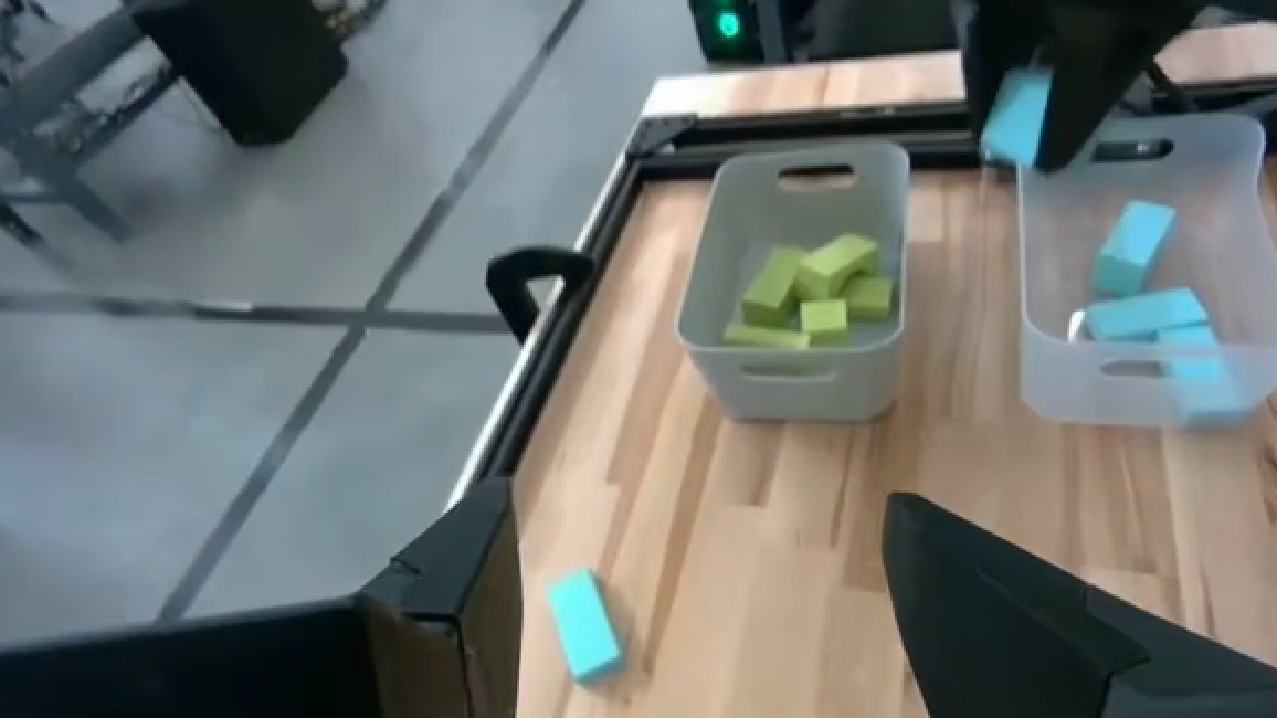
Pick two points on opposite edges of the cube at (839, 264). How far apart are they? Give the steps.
Physical size ≈ 6.8 cm
Edges: (798, 290), (876, 243)
Size in the image = √((876 - 798)² + (290 - 243)²) = 91 px
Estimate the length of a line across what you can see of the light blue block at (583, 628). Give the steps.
Physical size ≈ 6.3 cm
Edges: (565, 578), (602, 678)
Size in the image = √((602 - 565)² + (678 - 578)²) = 107 px
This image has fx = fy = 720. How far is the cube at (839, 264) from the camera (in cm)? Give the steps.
Distance from the camera = focal length · physical size / size in the image = 720 · 6.8 / 91 = 53.8 cm
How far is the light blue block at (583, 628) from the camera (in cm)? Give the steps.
Distance from the camera = focal length · physical size / size in the image = 720 · 6.3 / 107 = 42.4 cm
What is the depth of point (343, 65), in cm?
326.1
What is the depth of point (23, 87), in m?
2.625
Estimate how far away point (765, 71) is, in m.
0.747
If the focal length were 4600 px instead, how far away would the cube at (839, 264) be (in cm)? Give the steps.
Distance from the camera = focal length · physical size / size in the image = 4600 · 6.8 / 91 = 343.7 cm
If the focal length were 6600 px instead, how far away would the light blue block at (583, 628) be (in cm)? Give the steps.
Distance from the camera = focal length · physical size / size in the image = 6600 · 6.3 / 107 = 388.6 cm
